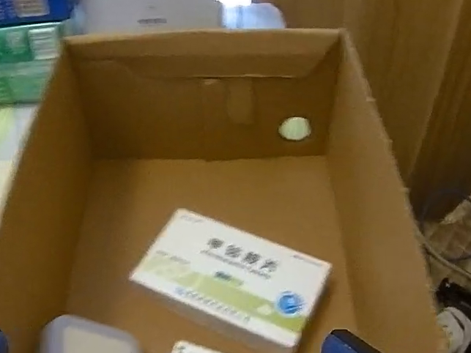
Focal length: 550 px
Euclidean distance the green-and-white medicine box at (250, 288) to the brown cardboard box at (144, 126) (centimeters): 16.8
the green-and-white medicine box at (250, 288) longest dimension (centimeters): 12.1
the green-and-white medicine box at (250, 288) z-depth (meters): 0.362
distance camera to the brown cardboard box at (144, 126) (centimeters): 45.3
